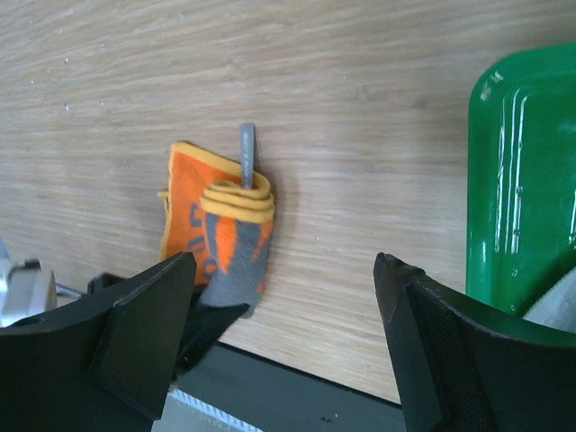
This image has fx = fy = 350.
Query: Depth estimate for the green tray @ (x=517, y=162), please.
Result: 19 cm
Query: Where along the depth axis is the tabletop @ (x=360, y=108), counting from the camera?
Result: 23 cm
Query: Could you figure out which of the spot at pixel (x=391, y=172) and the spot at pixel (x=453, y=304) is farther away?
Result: the spot at pixel (x=391, y=172)
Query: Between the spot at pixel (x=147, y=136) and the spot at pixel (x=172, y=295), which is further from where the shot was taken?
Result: the spot at pixel (x=147, y=136)
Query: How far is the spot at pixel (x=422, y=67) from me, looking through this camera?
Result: 20 cm
